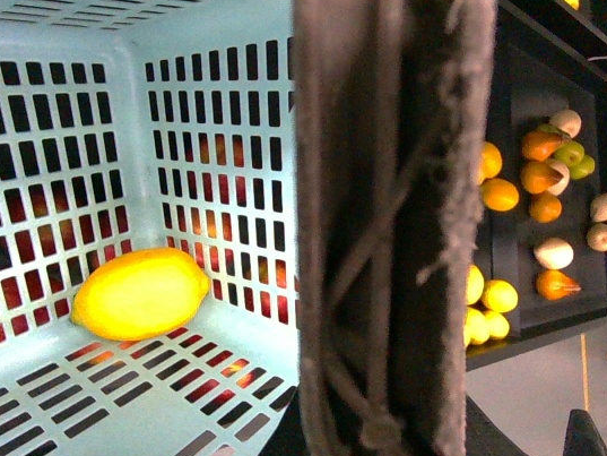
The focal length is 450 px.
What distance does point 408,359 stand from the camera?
5.4 cm

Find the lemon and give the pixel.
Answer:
(139, 291)

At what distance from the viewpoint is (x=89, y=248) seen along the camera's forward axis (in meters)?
0.147

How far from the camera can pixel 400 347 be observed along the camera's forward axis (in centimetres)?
5.4

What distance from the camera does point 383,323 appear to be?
0.177 ft

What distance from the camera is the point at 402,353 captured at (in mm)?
54

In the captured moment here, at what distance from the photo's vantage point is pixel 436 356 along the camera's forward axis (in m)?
0.051

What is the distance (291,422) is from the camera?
6.9 cm
